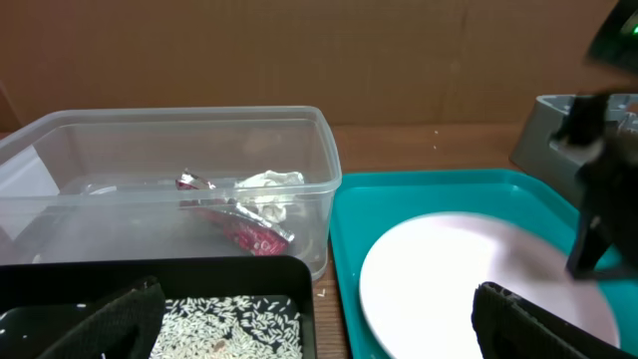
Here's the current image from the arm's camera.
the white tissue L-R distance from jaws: Left: 3.7 centimetres
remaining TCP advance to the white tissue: 14.7 centimetres
